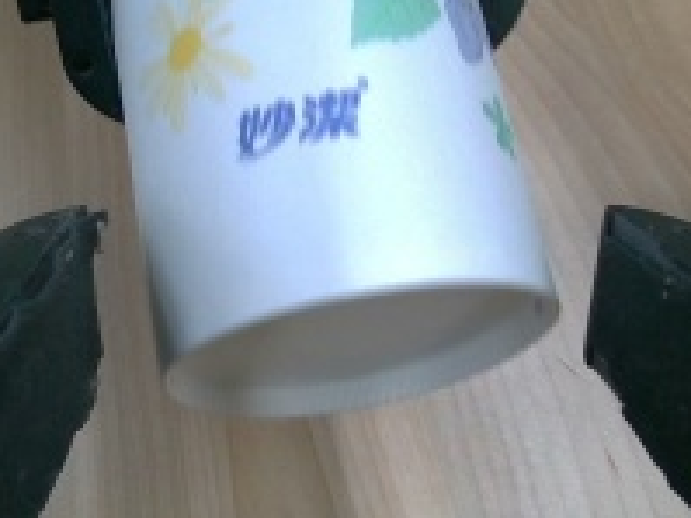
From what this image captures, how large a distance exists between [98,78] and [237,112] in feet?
0.137

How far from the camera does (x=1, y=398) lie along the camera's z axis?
0.217 feet

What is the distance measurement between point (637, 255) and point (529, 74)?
17.4 centimetres

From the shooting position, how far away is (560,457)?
19.4 cm

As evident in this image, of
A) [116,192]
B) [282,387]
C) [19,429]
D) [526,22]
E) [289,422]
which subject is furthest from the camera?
[526,22]

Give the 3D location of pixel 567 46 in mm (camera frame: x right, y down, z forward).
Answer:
(74, -71, 256)

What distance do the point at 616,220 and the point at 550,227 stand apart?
13.2cm

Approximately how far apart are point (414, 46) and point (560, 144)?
151 millimetres

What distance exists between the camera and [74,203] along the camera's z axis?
0.230m

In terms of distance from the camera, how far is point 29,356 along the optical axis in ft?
0.237

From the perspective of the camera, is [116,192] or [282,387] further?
[116,192]

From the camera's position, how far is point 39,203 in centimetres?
23.1

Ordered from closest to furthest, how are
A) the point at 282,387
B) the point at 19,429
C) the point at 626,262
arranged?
the point at 19,429
the point at 626,262
the point at 282,387

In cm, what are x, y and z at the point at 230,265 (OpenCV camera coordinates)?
(-1.4, 0.1, 9.4)

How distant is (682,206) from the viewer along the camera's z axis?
0.227m

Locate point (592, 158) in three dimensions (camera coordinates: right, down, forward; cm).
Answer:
(7.4, -3.1, 23.5)

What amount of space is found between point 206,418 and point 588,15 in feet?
0.608

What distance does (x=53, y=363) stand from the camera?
0.258 feet

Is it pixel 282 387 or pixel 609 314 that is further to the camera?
pixel 282 387

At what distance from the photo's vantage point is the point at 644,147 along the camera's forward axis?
23.7 centimetres

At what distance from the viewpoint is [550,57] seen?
25.4cm

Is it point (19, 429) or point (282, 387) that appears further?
point (282, 387)

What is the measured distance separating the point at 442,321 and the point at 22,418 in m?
0.058
